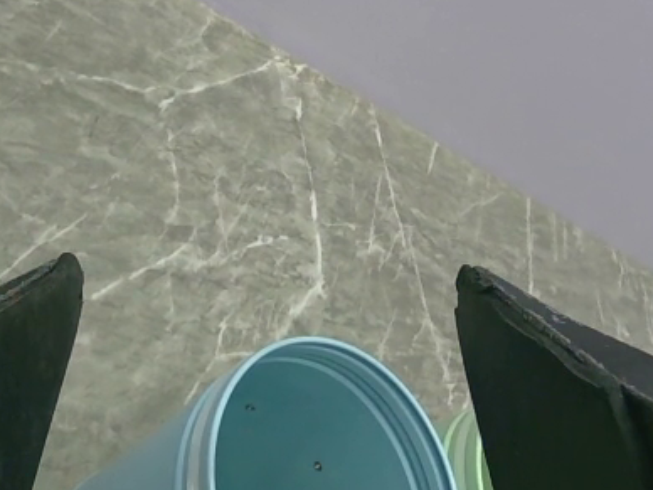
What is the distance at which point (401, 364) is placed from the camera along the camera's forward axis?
1.667 feet

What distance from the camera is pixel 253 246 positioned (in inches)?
18.73

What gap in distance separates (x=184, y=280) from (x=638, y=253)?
0.69 m

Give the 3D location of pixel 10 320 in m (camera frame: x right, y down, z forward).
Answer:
(-0.055, 0.013, 0.113)

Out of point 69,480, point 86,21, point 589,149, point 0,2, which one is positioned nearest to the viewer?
point 69,480

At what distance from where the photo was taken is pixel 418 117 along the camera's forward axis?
711 millimetres

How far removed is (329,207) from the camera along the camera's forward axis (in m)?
0.55

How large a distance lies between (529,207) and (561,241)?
5.5 centimetres

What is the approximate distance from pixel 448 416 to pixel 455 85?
13.55 inches

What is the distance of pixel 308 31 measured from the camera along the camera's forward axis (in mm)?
628

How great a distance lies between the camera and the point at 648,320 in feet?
2.70

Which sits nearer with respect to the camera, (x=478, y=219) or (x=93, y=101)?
(x=93, y=101)

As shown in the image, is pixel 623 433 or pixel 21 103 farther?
pixel 21 103

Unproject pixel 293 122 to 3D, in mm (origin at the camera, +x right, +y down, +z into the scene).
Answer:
(-30, -110, 584)

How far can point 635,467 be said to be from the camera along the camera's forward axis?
73 mm

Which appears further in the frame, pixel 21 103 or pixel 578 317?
pixel 578 317

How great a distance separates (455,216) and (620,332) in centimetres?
25.2

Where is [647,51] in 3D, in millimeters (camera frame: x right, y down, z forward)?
(317, -192, 653)

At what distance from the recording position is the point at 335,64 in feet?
2.16

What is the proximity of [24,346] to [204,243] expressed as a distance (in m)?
0.33

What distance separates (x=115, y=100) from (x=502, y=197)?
46.0 cm

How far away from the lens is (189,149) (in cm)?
48.6

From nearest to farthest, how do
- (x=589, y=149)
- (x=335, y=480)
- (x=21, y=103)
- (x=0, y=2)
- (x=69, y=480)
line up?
(x=335, y=480)
(x=69, y=480)
(x=21, y=103)
(x=0, y=2)
(x=589, y=149)
